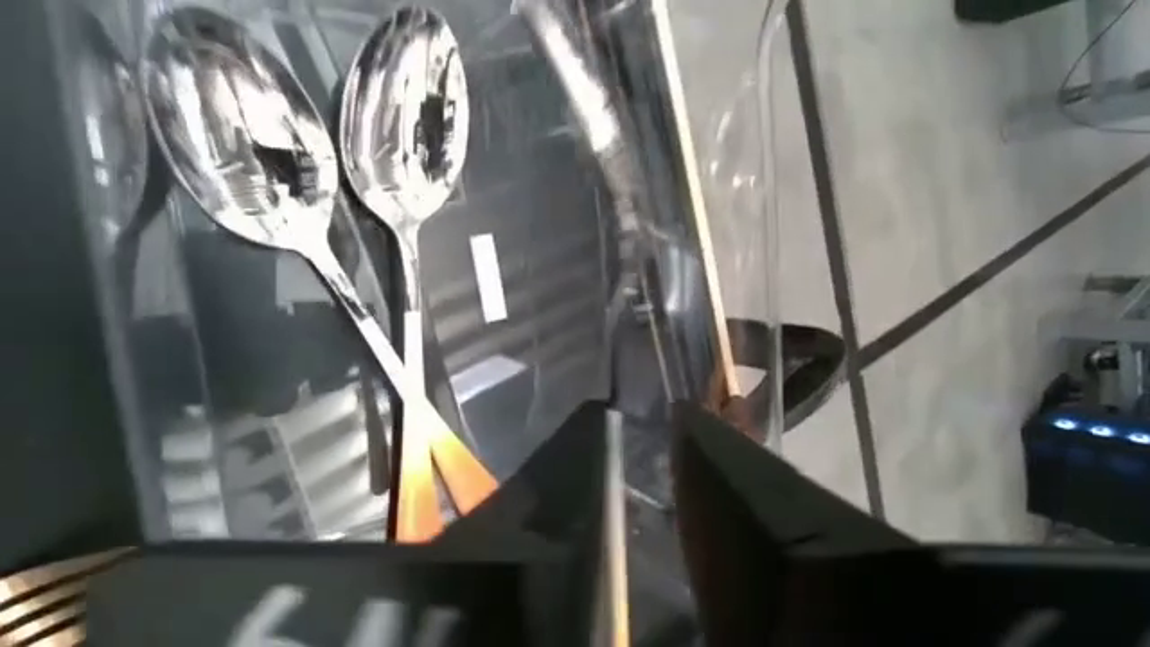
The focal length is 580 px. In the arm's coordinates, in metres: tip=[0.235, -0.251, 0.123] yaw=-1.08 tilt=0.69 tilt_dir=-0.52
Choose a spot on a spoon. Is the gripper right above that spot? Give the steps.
Spoon: at (234, 115)
Where the gripper would land: (423, 373)
Gap right in the image ≈ -0.059 m
Gap up in the image ≈ 0.076 m
Image right, in the arm's axes = (cos(yaw), sin(yaw)) = (cos(-1.08), sin(-1.08)) = (0.471, -0.882)
Image up, in the arm's axes = (-sin(yaw), cos(yaw)) = (0.882, 0.471)
Move = gap right · image right + gap up · image up = -0.059 · (0.471, -0.882) + 0.076 · (0.882, 0.471) = (0.039, 0.088) m
Goal = tip + move = (0.235, -0.251) + (0.039, 0.088) = (0.274, -0.163) m
Length of the move = √(0.039² + 0.088²) = 0.096 m
Lined up (within 0.02 m)? 0.096 ≥ 0.02, so no
